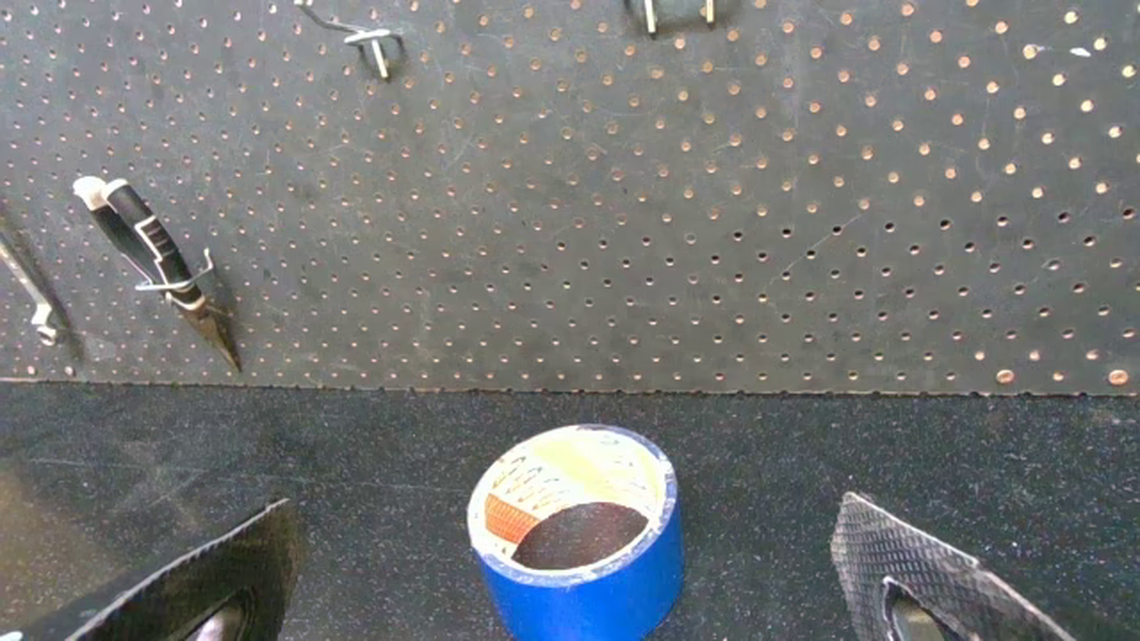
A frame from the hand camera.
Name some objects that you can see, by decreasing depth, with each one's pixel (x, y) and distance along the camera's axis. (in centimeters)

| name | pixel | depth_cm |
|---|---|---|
| metal wrench | [41, 317] | 48.2 |
| metal pegboard hook | [358, 36] | 32.6 |
| black pegboard | [829, 194] | 30.5 |
| blue tape roll | [626, 595] | 22.5 |

